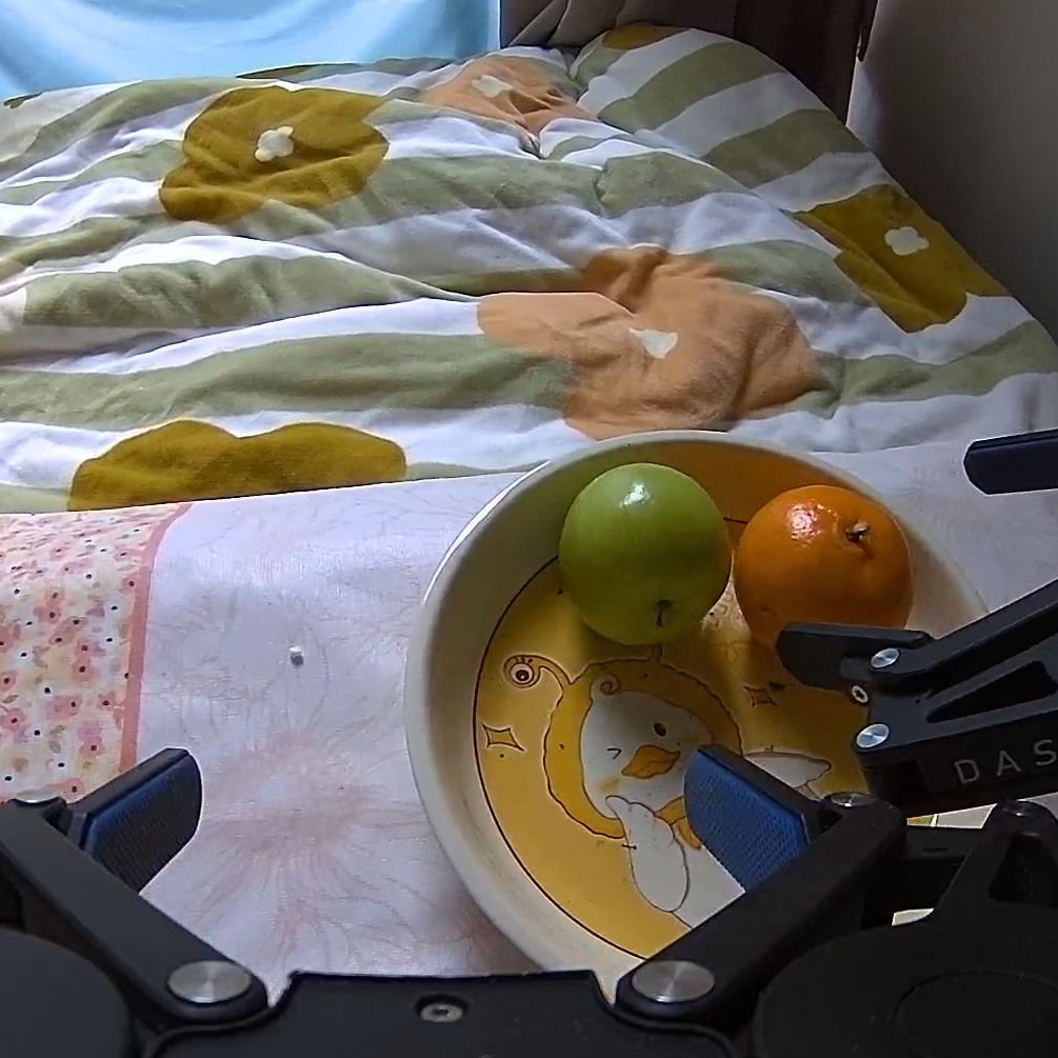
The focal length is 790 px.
Operator: Report the point-to-point distance between the bowl at column 533, row 714 and the green apple at column 643, row 538. Answer in cm. A rough figure will do.
Robot: 6
Operator: what depth is the orange at
Answer in cm. A rough figure will do.
Robot: 22
Operator: To grasp the green apple, what opening width is needed in cm? A rough figure will do.
Robot: 5
